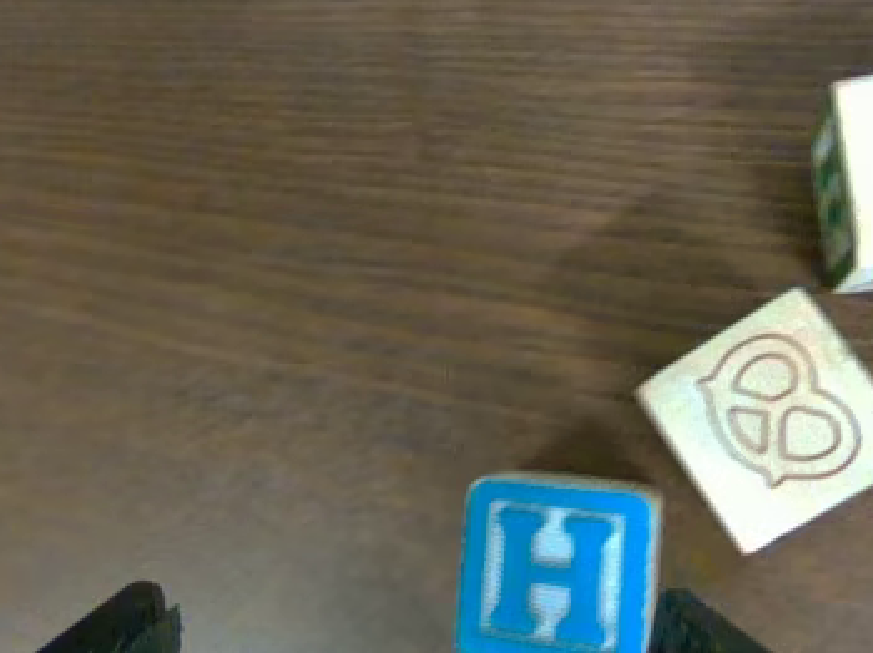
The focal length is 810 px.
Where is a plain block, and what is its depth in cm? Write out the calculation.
Pixel: (786, 432)
Edges: (721, 335), (835, 505)
Size in the image = sqrt((835 - 721)**2 + (505 - 335)**2) = 205 px
Actual size ~ 3.0 cm
Depth = focal length * actual size / size in the image = 810 * 3.0 / 205 = 11.9 cm
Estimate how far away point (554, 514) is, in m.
0.134
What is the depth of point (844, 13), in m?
0.158
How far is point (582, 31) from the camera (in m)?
0.176
